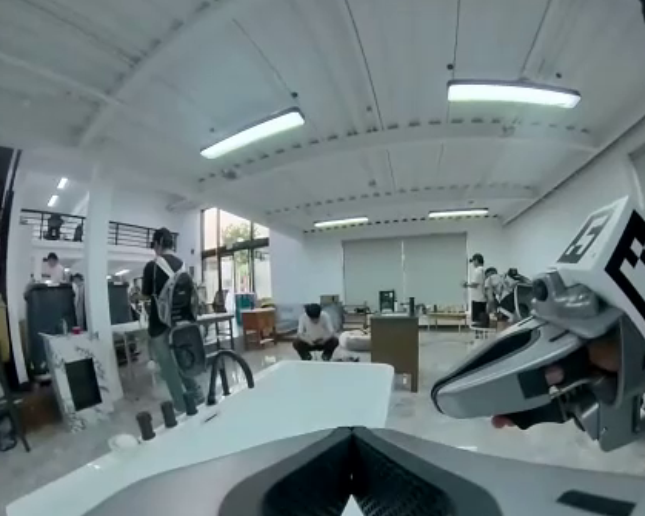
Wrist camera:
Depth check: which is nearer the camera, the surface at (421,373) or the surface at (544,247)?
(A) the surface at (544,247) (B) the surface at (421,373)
B
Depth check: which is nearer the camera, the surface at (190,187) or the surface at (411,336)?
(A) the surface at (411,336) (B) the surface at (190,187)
A
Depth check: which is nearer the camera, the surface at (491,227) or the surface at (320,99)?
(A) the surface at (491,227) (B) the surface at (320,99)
B
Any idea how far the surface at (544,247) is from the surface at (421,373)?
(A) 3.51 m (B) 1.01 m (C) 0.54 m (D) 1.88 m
A
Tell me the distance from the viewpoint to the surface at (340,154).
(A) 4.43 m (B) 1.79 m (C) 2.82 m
C
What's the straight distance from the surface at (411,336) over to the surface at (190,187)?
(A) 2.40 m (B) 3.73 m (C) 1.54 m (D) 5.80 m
B
